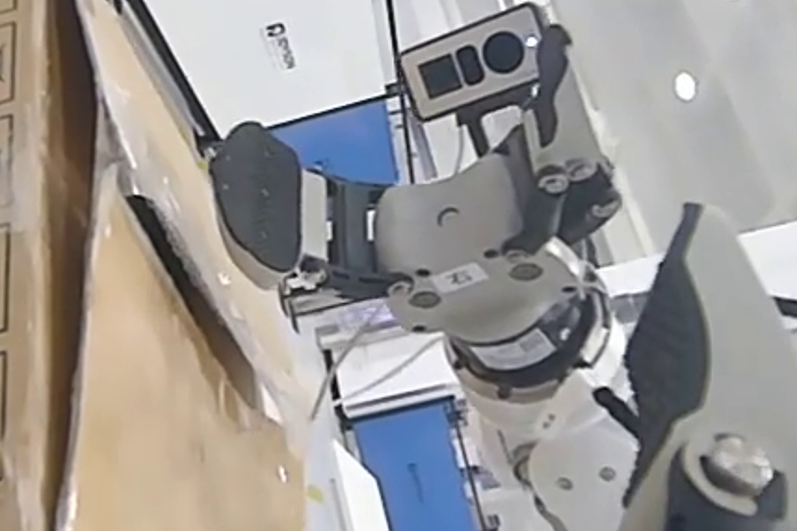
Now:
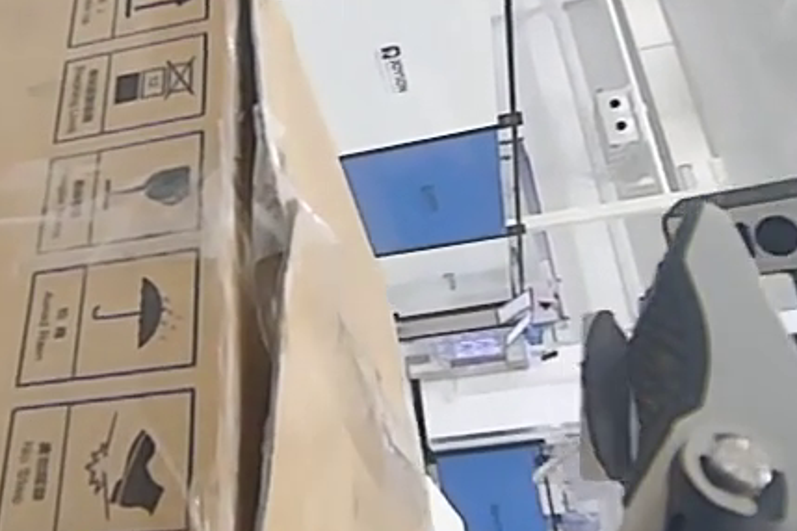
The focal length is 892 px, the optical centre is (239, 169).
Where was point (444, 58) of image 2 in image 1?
[329, 32]
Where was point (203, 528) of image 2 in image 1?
[14, 474]
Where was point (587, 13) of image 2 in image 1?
out of view
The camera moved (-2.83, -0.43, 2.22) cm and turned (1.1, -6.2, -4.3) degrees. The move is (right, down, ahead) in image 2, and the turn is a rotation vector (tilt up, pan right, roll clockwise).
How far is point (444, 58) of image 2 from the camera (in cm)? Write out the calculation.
Match in image 1: (329, 32)
Lens distortion: small
With the camera's turn undone = (329, 32) rotated by (-1.1, 6.2, 4.3) degrees = (437, 58)
Disparity in x = 437 − 444 = -7 px, too small to triangulate
Depth ≈ 388.0 cm
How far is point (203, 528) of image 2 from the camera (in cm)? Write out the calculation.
Match in image 1: (14, 474)
Lens distortion: small
With the camera's turn undone = (14, 474) rotated by (-1.1, 6.2, 4.3) degrees = (91, 472)
Disparity in x = 91 − 203 = -112 px
Pixels from centre = 91 − 239 = -148 px
Depth = (focal length × move right − pixels from centre × move ahead) / disparity = (892 × (-2.83) − (-148) × 2.22) / (-112) = (-2524.36 − (-328.56)) / (-112) = -2195.8 / (-112) = 19.6 cm
